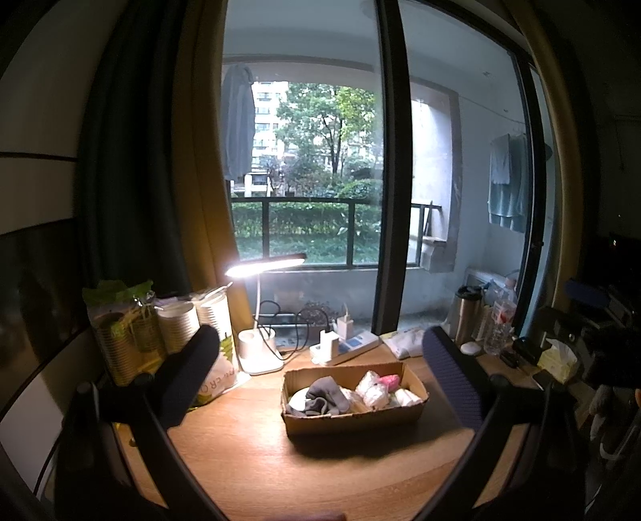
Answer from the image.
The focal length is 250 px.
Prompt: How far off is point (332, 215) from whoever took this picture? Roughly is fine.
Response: Roughly 0.74 meters from the viewpoint.

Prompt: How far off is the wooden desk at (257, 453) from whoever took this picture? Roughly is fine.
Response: Roughly 0.31 meters from the viewpoint.

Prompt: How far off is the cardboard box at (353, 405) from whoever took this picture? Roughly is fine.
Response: Roughly 0.38 meters from the viewpoint.

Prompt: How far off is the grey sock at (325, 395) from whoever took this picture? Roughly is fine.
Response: Roughly 0.39 meters from the viewpoint.

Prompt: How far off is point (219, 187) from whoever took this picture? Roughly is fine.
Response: Roughly 0.47 meters from the viewpoint.

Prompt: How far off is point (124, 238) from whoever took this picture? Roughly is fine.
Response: Roughly 0.41 meters from the viewpoint.

